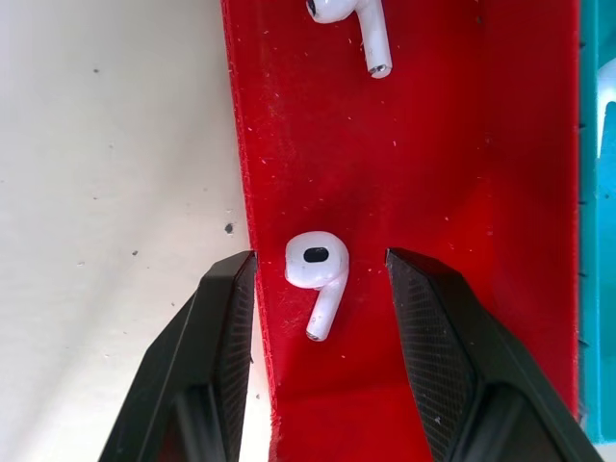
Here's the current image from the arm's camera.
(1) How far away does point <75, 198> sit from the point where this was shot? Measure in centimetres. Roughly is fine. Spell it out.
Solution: Fourteen centimetres
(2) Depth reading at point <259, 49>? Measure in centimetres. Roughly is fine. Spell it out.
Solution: Twelve centimetres
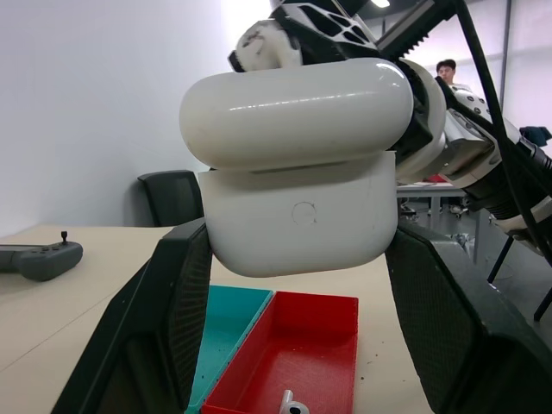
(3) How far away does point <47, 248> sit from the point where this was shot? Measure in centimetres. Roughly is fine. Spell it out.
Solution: Fifty-four centimetres
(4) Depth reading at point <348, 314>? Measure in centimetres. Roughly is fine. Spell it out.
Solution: Thirty centimetres
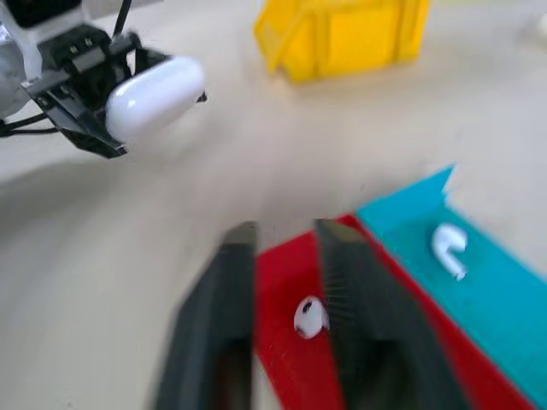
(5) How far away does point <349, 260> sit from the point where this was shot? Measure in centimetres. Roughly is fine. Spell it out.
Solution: Seven centimetres
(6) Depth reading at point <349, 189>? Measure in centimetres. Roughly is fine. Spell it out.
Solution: Twenty-seven centimetres
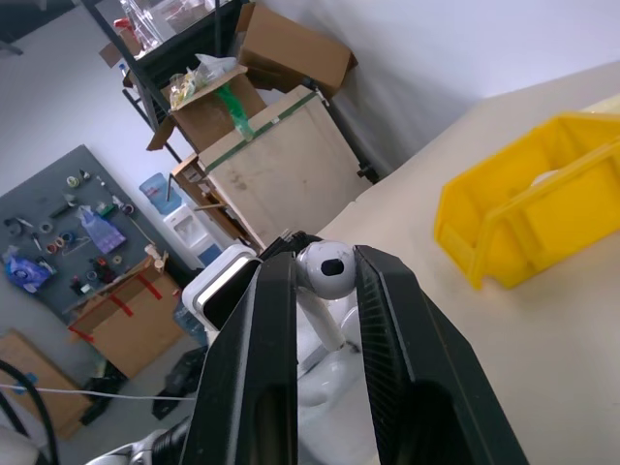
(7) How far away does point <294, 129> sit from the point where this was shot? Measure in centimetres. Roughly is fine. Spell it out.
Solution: One hundred nine centimetres
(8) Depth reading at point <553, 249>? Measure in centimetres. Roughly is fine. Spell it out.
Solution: Thirty-five centimetres
